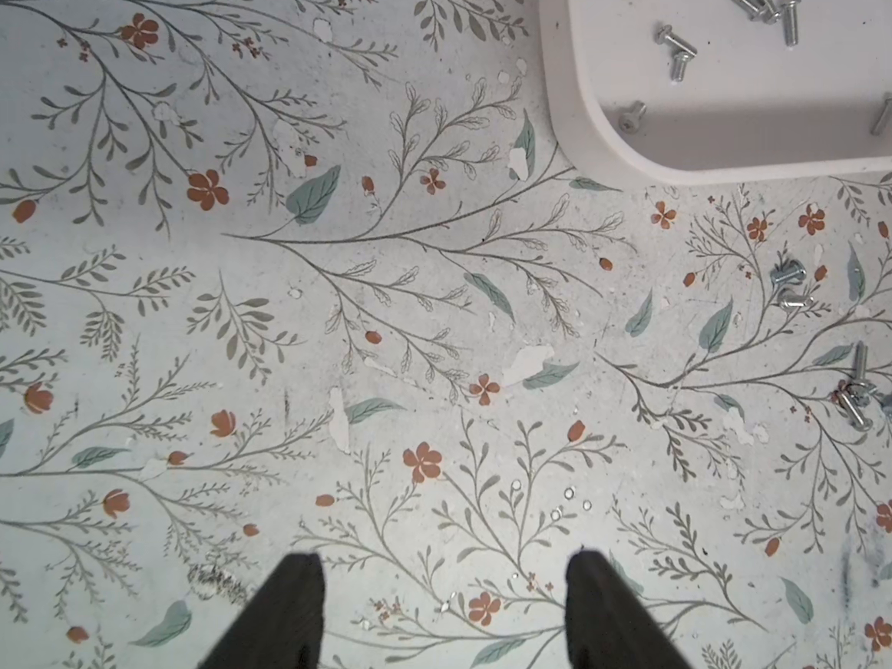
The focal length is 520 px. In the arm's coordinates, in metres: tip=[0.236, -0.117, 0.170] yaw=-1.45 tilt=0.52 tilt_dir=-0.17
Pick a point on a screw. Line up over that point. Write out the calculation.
Screw: at (890, 97)
Where the gripper would land: (403, 406)
Offset right in the picture ≈ 0.283 m
Offset up in the picture ≈ 0.159 m
Picture right, in the arm's axes = (cos(yaw), sin(yaw)) = (cos(-1.45), sin(-1.45)) = (0.121, -0.993)
Picture up, in the arm's axes = (-sin(yaw), cos(yaw)) = (0.993, 0.121)
Move = offset right × picture right + offset up × picture up = 0.283 × (0.121, -0.993) + 0.159 × (0.993, 0.121) = (0.192, -0.262) m
Goal = tip + move = (0.236, -0.117) + (0.192, -0.262) = (0.428, -0.379) m
Distance to move = √(0.192² + (-0.262)²) = 0.325 m
Lined up before moving (within 0.02 m)? 0.325 ≥ 0.02, so no
